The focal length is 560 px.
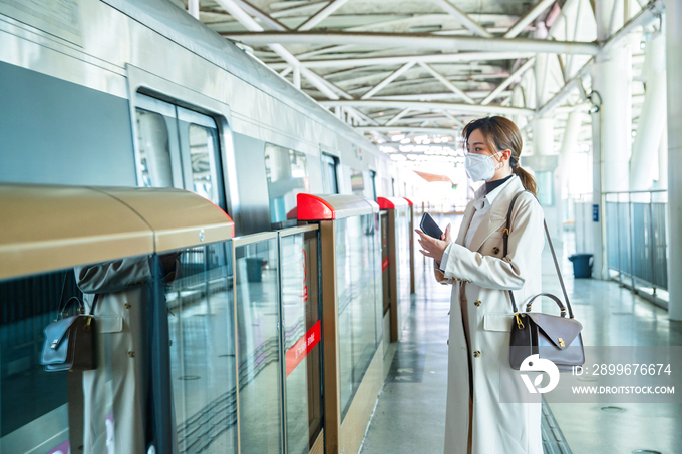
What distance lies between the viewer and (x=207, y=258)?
179 centimetres

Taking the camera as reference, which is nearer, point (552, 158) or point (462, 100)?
point (552, 158)

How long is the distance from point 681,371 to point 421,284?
724cm

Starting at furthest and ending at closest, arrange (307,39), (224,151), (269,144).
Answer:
(307,39) > (269,144) > (224,151)

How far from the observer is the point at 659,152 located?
24.9 metres

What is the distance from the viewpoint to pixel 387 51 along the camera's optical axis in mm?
21928

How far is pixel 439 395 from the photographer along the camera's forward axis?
541 cm

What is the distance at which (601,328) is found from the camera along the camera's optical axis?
7.56 meters

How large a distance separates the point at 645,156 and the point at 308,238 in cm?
1241

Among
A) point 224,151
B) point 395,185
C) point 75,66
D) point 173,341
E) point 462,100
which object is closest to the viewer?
point 173,341

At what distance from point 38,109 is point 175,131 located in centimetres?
137

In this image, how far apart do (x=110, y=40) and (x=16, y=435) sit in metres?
2.01

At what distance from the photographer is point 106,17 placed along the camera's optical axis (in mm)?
2780

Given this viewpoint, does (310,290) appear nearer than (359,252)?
Yes

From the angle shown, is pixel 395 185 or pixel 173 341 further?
pixel 395 185

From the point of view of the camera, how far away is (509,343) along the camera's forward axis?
8.55ft

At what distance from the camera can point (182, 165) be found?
3.76m

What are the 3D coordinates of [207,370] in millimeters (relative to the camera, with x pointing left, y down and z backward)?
(451, 483, -1883)

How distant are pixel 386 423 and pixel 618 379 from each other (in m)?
2.46

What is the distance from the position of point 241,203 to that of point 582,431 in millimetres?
3232

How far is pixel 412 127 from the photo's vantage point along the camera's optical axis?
114 ft

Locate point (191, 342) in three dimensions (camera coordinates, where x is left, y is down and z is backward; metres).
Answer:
(0.48, 0.37, -1.79)

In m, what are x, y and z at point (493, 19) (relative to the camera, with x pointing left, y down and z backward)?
(-4.86, -6.59, -17.77)
